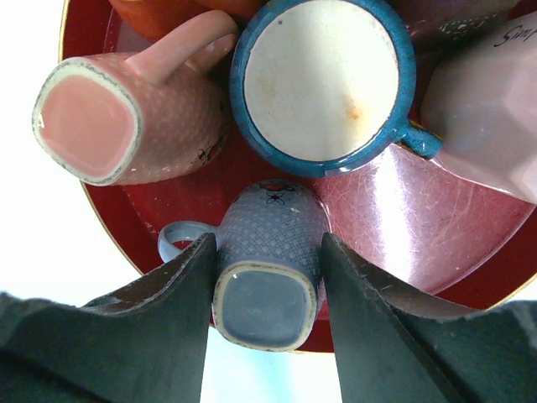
How far away from the fingertips is the glossy orange ceramic mug located at (152, 17)? Round it. 12 cm
How much lateral travel brings the tool tip in line with the red plate located at (430, 226)? Round it. right by 10 cm
Quick sanity check: is the adjacent blue patterned cup located at (323, 75) closer than 17 cm to the end effector tips? yes
how much further does the gripper need to advance to be level with the red plate located at (430, 226)
Round it. 4 cm
